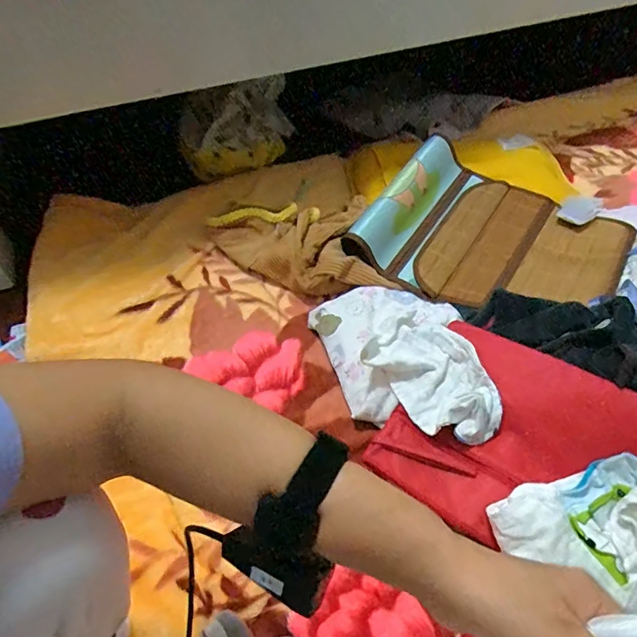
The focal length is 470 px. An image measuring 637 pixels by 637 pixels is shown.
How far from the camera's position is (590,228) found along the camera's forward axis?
78.8 cm

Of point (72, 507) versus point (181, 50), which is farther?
point (181, 50)

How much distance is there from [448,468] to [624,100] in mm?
1074

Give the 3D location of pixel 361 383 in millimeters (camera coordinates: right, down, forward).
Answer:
(62, 91, 646)

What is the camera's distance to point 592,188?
3.102 ft

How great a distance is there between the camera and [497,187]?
0.872m

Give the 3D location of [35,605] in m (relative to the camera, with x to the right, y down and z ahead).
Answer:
(-0.141, 0.144, 0.242)

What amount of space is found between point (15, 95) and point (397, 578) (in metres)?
0.906

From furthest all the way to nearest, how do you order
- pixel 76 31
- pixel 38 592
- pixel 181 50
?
1. pixel 181 50
2. pixel 76 31
3. pixel 38 592

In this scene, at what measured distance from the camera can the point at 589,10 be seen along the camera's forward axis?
936mm

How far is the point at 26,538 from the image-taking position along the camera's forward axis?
24.2 centimetres

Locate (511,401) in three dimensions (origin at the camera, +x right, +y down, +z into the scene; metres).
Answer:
(0.260, 0.112, 0.611)

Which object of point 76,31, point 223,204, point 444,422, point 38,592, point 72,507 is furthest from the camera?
point 223,204

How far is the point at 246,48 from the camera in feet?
2.903

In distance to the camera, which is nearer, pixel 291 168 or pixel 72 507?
pixel 72 507

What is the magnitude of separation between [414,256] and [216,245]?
34.9 centimetres

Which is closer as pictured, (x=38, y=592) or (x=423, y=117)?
(x=38, y=592)

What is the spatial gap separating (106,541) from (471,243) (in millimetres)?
681

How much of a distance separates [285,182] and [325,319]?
1.358 ft

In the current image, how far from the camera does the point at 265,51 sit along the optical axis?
0.923 m

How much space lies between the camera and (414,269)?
772 mm

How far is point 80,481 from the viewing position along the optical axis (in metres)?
0.262

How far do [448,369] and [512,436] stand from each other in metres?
0.120
